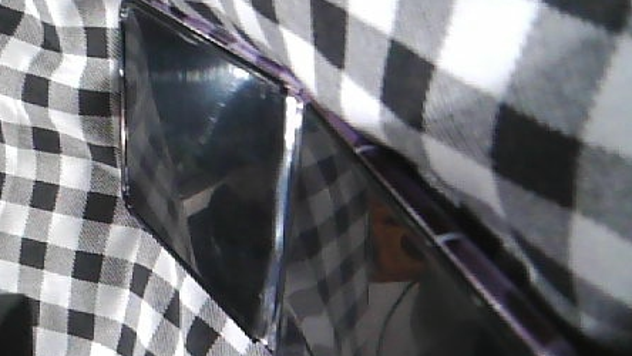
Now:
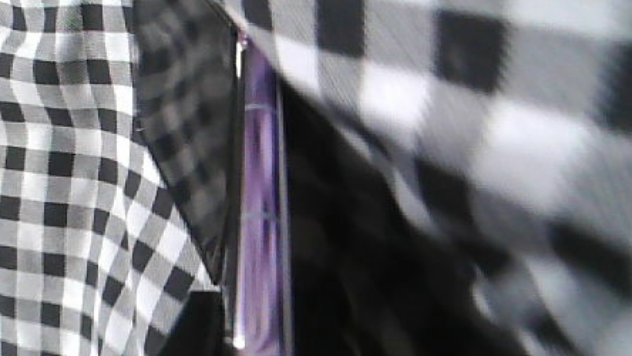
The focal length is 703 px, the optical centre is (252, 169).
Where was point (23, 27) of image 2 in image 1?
[57, 48]
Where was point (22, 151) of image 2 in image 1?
[54, 188]
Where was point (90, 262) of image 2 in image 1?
[126, 328]
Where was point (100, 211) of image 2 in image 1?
[140, 267]
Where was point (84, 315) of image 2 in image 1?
out of view
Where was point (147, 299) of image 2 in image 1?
out of view
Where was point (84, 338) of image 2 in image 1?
out of view
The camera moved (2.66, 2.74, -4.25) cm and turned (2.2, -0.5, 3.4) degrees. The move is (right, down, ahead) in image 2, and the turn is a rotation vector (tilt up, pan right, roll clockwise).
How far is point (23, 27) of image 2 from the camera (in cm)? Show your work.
In image 1: (57, 48)
Lens distortion: small
Without the rotation = (57, 48) rotated by (-2.2, 0.5, -3.4) degrees = (59, 87)
Parallax in y = 87 − 27 = 60 px
Pixels from centre = 87 − 169 = -82 px
Depth = (focal length × move down − pixels from centre × move ahead) / parallax = (703 × 2.74 − (-82) × (-4.25)) / 60 = (1926.22 − 348.5) / 60 = 1577.72 / 60 = 26.3 cm
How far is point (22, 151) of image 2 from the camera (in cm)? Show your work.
In image 1: (54, 188)
Lens distortion: small
Without the rotation = (54, 188) rotated by (-2.2, 0.5, -3.4) degrees = (62, 226)
Parallax in y = 226 − 151 = 75 px
Pixels from centre = 226 − 169 = 57 px
Depth = (focal length × move down − pixels from centre × move ahead) / parallax = (703 × 2.74 − 57 × (-4.25)) / 75 = (1926.22 − (-242.25)) / 75 = 2168.47 / 75 = 28.9 cm
